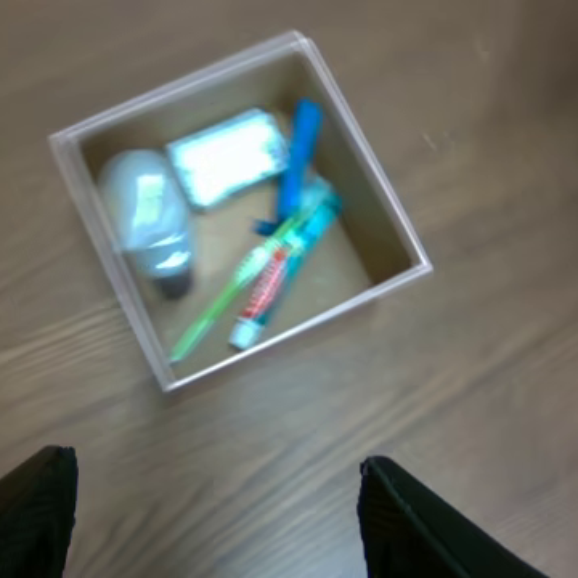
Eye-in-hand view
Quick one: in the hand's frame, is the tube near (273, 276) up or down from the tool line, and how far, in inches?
down by 4
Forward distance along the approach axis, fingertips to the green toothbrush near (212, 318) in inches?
12
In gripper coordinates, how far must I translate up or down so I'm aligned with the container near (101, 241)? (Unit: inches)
down by 2
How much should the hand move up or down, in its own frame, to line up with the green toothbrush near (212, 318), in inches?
down by 6
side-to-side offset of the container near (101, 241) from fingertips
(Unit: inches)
left by 3
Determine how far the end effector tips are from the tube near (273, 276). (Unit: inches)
13
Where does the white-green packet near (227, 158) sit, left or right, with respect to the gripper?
right
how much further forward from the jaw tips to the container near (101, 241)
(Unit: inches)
10
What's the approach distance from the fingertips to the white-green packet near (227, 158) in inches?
15
